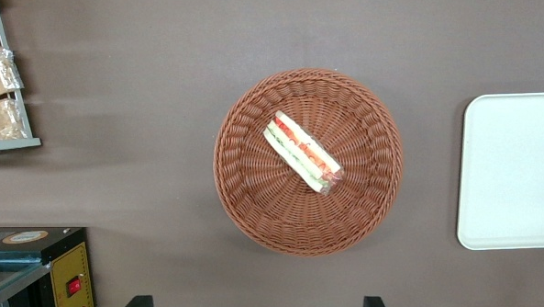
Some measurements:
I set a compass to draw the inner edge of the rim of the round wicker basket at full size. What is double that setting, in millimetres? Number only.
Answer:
274
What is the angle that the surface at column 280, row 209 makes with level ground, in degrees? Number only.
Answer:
6
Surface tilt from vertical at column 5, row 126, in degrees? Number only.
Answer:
80
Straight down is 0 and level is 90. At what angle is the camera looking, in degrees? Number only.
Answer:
7
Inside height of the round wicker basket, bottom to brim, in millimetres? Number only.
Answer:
49
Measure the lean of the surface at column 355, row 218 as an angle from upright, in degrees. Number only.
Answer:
41
